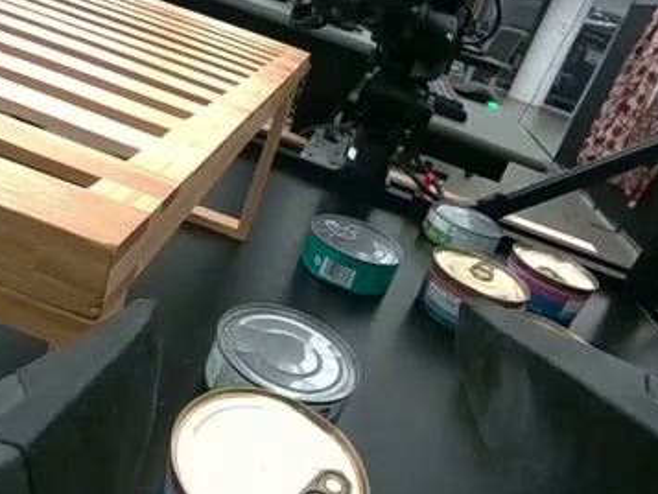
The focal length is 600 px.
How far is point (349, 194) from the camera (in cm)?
72.1
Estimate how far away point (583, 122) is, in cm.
525.4
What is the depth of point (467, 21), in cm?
63.3
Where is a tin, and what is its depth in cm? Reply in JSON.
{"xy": [266, 478], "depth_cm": 21.2}
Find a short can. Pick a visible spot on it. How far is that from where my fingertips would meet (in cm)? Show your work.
Where the fingertips would meet: pixel (312, 324), depth ≈ 11.0 cm
Short can: pixel (352, 257), depth ≈ 48.1 cm
Ahead = object depth - fingertip depth = 48.1 - 11.0 = 37.1 cm
Right of the fingertips ≈ 6.7 cm
Down from the fingertips ≈ 1.1 cm
Straight-line distance = √(ahead² + right² + down²) = √(37.1² + 6.7² + 1.1²) = 37.7 cm
